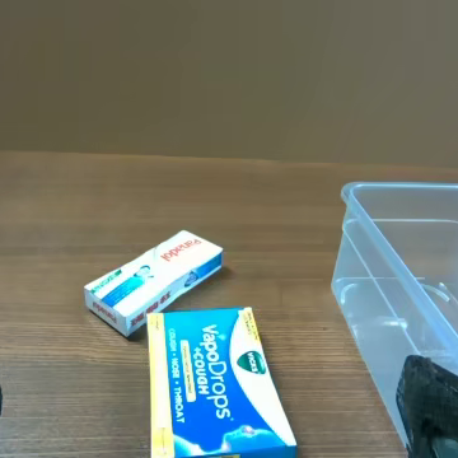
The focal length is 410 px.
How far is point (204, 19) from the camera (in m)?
0.518
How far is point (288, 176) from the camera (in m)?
0.580
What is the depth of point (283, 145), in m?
0.611
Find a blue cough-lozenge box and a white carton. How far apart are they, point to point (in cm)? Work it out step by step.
Blue cough-lozenge box: pixel (216, 409), depth: about 24.1 cm
White carton: pixel (131, 293), depth: about 32.3 cm
Difference across the image: about 8.4 cm
Depth difference = 32.3 - 24.1 = 8.2 cm
Total distance = sqrt(difference across the image^2 + depth difference^2) = sqrt(8.4^2 + 8.2^2) = 11.7 cm
